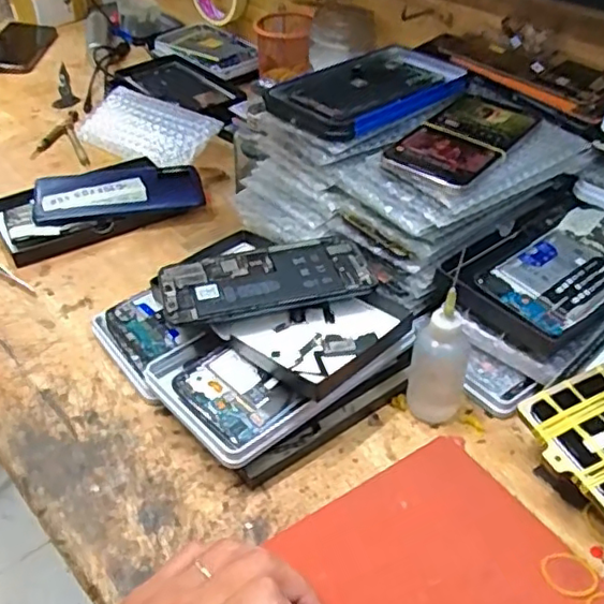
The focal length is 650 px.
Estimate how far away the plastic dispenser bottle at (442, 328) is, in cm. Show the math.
Opposite edges: (464, 250), (444, 423)
Physical span parallel to the image plane ≈ 11.7 cm
Apparent span = √((464 − 444)² + (423 − 250)²) = 174 px
Depth = focal length × physical span / apparent span = 650 × 11.7 / 174 = 43.7 cm
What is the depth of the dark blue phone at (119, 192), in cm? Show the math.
Opposite edges: (34, 200), (202, 181)
Physical span parallel to the image plane ≈ 17.0 cm
Apparent span = √((202 − 34)² + (200 − 181)²) = 169 px
Depth = focal length × physical span / apparent span = 650 × 17.0 / 169 = 65.4 cm
